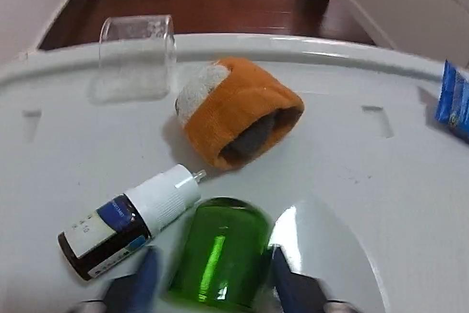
Q1. To move the white ribbed lid away from the middle of the image, do I slide it left or right?
A1. left

Q2. If you stood where the camera is, facing the same way, which way, left or right, would you turn your head to look straight at the white ribbed lid?
A2. left

